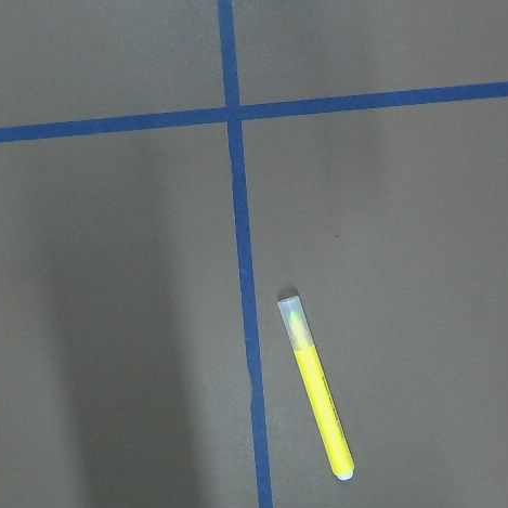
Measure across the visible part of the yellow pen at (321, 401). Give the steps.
Physical size ~ 14.0 cm
Endpoints: (287, 298), (347, 479)
Size in pixels = sqrt((347 - 287)**2 + (479 - 298)**2) = 191 px
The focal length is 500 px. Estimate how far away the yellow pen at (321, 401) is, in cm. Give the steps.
Distance = focal length * physical size / size in pixels = 500 * 14.0 / 191 = 36.6 cm
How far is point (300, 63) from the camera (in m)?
0.346
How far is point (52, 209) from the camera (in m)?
0.355
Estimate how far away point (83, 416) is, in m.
0.365
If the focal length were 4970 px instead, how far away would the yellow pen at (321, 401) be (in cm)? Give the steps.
Distance = focal length * physical size / size in pixels = 4970 * 14.0 / 191 = 364.3 cm
